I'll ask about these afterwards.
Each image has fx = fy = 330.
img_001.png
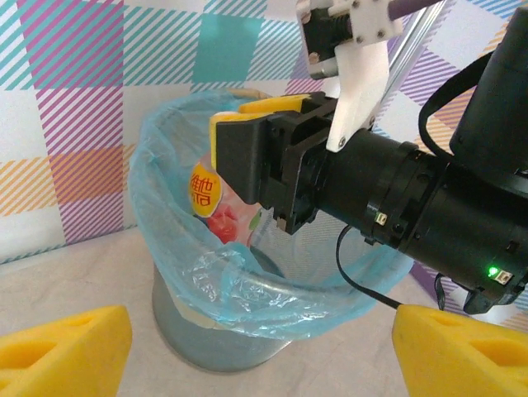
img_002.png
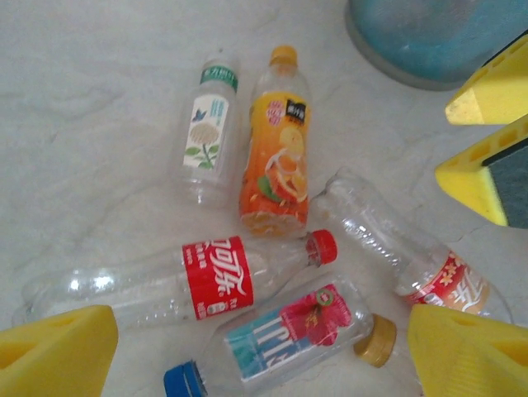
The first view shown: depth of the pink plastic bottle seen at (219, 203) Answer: about 26.1cm
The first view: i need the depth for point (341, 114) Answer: about 16.5cm
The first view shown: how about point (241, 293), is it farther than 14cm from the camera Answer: yep
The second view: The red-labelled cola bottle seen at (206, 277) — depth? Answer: about 23.5cm
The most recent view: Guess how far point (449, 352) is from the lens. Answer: about 7.4cm
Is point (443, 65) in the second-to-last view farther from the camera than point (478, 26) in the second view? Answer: yep
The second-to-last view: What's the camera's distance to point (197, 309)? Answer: about 24.7cm
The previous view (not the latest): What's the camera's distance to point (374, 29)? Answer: about 14.0cm
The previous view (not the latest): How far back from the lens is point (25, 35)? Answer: about 28.9cm
